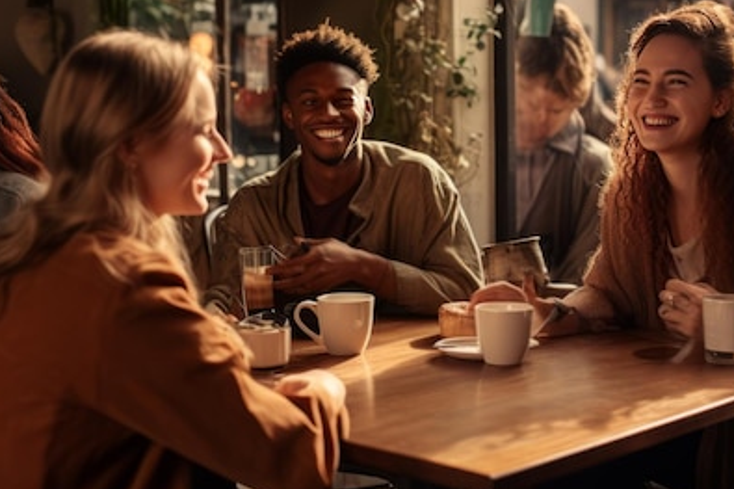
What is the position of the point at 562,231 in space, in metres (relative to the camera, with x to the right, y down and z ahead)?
(0.60, -0.04, 4.21)

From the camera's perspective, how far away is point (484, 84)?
4.18 meters

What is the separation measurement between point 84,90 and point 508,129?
2528 mm

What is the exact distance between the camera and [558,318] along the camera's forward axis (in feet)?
8.32

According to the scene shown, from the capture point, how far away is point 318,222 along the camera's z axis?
3173 mm

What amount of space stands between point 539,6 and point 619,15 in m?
4.96

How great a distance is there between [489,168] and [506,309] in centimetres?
205

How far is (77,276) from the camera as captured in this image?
67.3 inches

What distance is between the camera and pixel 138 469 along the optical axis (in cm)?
178

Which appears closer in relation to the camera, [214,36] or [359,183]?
[359,183]

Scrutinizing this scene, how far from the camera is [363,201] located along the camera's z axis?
10.2 ft

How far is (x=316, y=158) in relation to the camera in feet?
10.3

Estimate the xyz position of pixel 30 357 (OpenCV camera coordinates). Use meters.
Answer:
(-0.41, 0.14, 1.71)

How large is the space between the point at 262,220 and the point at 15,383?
1469 millimetres

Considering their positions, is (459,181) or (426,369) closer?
(426,369)

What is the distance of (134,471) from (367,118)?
160 cm

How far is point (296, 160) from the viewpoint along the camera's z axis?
3.22 m

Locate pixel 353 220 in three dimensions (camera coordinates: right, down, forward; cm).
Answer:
(-3, -6, 315)

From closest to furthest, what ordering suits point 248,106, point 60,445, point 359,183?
point 60,445, point 359,183, point 248,106

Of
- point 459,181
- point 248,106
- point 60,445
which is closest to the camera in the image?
point 60,445

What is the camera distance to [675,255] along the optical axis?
8.61 ft

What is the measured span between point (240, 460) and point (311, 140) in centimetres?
148

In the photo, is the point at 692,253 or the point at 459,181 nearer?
the point at 692,253
